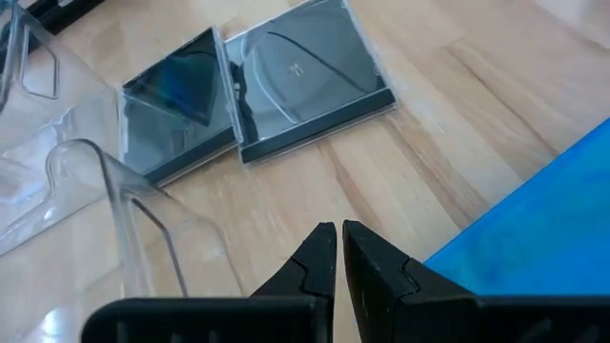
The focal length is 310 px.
From the tips of the fingers, how far forward along the approach axis is the case at pixel x=312, y=87?
16.7 cm
Tell me the sideways offset of the case at pixel x=312, y=87 relative to the end effector.
Left 0.7 cm
